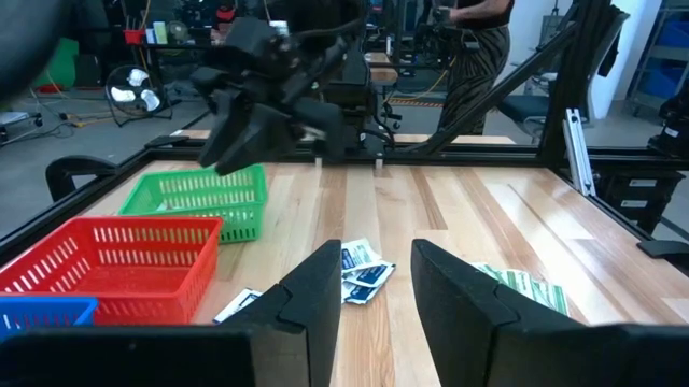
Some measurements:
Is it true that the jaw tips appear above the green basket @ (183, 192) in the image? No
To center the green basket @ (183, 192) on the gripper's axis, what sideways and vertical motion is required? Left by 229 mm, down by 98 mm
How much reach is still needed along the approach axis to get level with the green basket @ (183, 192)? ~340 mm
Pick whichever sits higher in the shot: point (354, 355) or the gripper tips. The gripper tips
